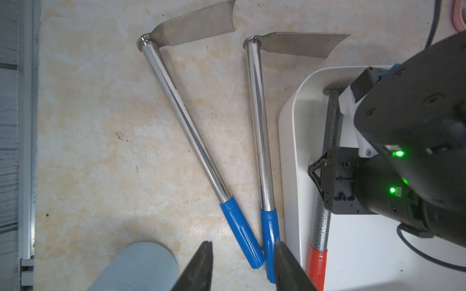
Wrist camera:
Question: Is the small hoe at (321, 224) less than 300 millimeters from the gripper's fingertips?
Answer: Yep

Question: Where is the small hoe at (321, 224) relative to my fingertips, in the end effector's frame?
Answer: 129 millimeters right, then 116 millimeters down, then 109 millimeters forward

